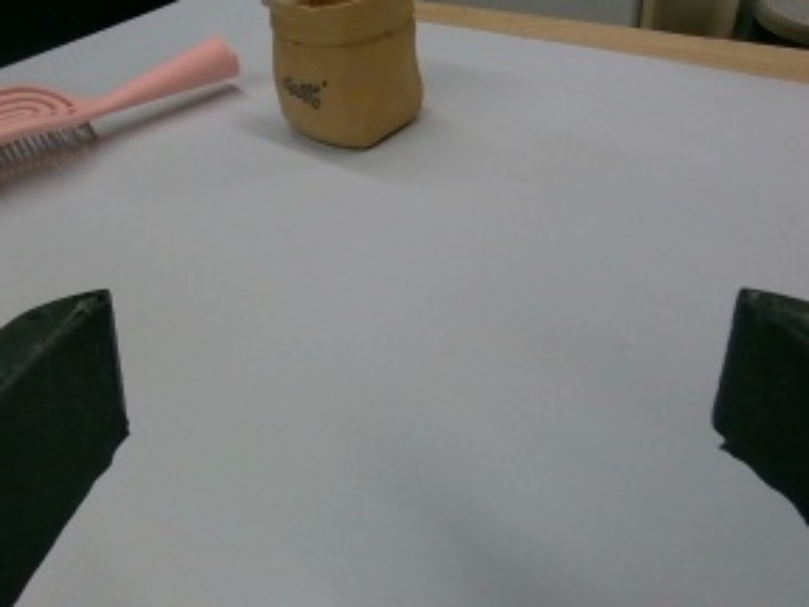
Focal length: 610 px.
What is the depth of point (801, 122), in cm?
29.1
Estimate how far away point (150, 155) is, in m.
0.367
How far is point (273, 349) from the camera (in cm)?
22.5
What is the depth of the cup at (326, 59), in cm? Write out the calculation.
Actual span ≈ 7.6 cm
Opposite edges: (272, 65), (415, 50)
Span in pixels = √((415 - 272)² + (65 - 50)²) = 144 px
Depth = focal length · actual span / span in pixels = 610 · 7.6 / 144 = 32.2 cm
